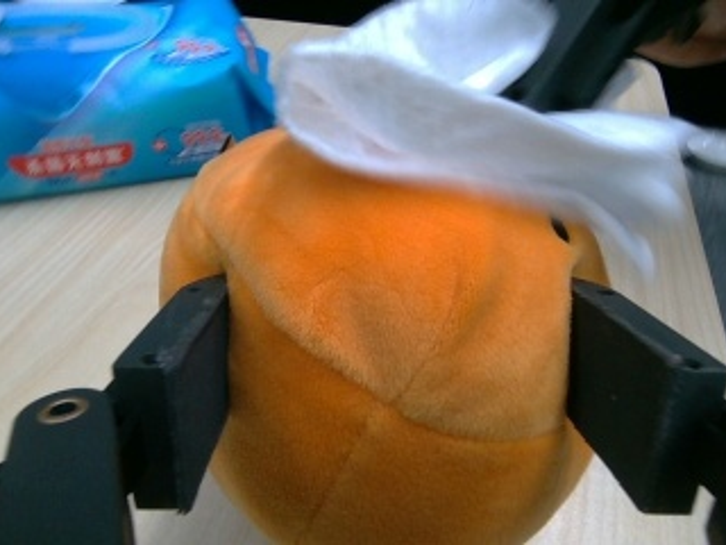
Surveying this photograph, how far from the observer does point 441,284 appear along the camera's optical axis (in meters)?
0.07

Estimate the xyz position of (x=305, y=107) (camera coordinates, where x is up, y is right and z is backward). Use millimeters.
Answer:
(28, -10, -85)

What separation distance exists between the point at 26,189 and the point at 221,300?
24.1cm

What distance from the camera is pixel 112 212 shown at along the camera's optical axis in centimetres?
26.2

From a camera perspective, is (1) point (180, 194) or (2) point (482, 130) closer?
(2) point (482, 130)

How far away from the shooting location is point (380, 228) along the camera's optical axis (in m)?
0.09

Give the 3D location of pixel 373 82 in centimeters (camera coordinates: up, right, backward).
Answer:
(3.3, 0.2, -8.5)

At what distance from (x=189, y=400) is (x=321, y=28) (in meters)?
0.44

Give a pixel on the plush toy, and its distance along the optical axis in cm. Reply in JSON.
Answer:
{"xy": [380, 296], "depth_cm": 7.5}

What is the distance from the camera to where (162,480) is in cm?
6.9

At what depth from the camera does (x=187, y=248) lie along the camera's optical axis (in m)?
0.10

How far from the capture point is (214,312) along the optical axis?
3.11 inches

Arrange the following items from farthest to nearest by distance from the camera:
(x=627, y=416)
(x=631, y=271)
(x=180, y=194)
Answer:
(x=180, y=194), (x=631, y=271), (x=627, y=416)

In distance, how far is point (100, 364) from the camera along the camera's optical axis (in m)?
0.20

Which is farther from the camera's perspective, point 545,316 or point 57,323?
point 57,323

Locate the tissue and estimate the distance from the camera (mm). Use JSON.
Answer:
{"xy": [482, 126], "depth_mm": 89}

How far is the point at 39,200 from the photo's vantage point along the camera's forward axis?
0.27 m

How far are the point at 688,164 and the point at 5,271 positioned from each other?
65.62 inches

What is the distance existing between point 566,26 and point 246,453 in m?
0.10
